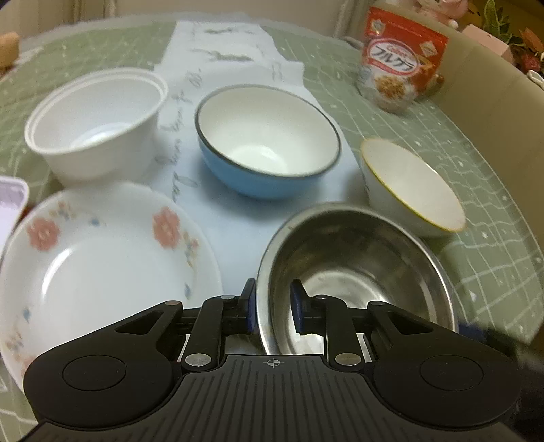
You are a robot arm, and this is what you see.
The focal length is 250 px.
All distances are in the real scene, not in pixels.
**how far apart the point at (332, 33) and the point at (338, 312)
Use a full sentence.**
Going straight from the point at (332, 33) to the point at (338, 312) covers 2301 mm.

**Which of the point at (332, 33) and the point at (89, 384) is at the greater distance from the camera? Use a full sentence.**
Depth comparison of the point at (332, 33) and the point at (89, 384): the farther is the point at (332, 33).

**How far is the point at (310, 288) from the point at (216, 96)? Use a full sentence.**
The distance separating the point at (310, 288) and the point at (216, 96) is roughly 222 mm.

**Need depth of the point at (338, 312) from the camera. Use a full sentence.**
From the lens, the point at (338, 312) is about 88 mm away.

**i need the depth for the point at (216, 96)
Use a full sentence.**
The distance from the camera to the point at (216, 96) is 253 mm.

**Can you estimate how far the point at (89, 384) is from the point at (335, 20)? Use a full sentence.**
The distance separating the point at (335, 20) and the point at (89, 384) is roughly 2360 mm.

